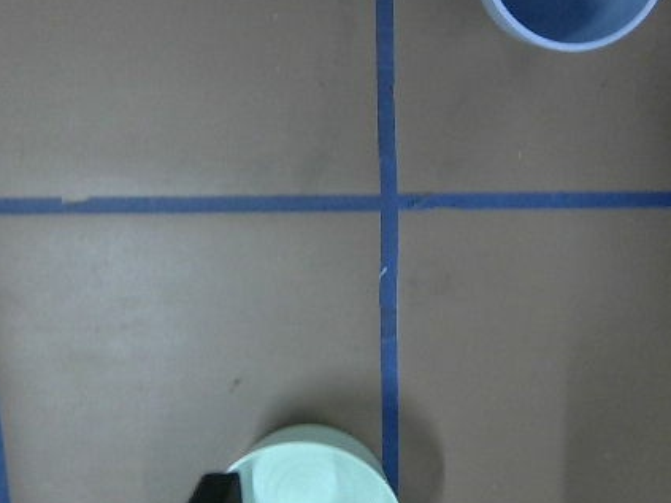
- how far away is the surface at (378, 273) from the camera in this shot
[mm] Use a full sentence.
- From the viewpoint of this photo, the surface at (378, 273) is 439mm away.
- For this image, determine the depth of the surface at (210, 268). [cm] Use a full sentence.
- The distance from the camera to the surface at (210, 268) is 45cm.
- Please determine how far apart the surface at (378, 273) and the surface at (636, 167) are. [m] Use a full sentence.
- Going straight from the surface at (378, 273) to the surface at (636, 167) covers 0.16m.
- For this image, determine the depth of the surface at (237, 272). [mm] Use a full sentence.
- The camera is separated from the surface at (237, 272) by 447mm.
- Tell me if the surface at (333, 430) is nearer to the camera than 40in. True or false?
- true
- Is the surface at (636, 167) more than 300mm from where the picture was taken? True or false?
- true
